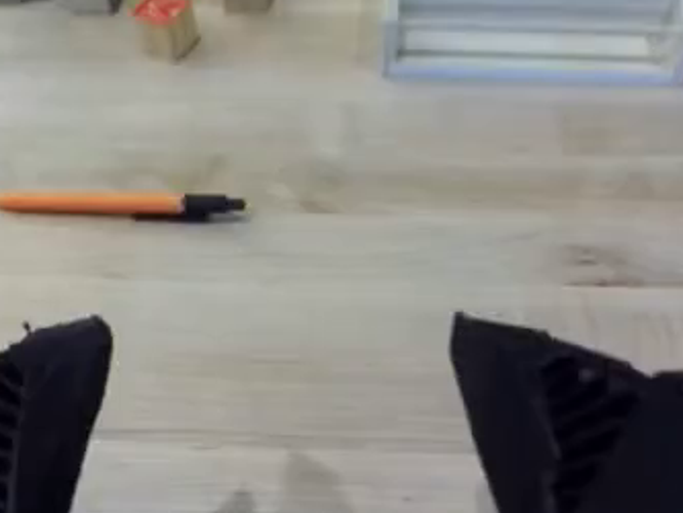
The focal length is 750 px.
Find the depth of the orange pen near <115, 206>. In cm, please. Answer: About 40.6cm
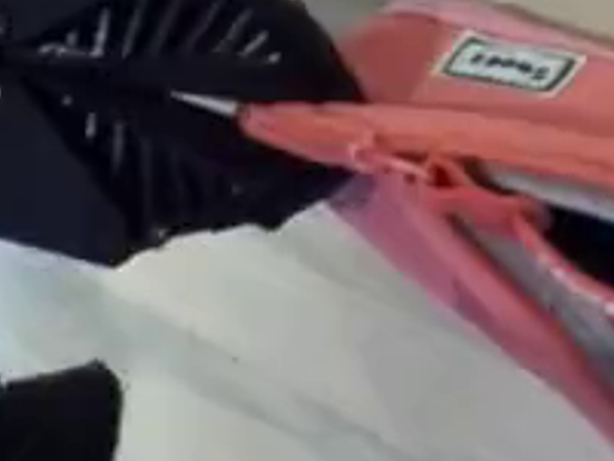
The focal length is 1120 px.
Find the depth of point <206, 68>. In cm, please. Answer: About 27.6cm
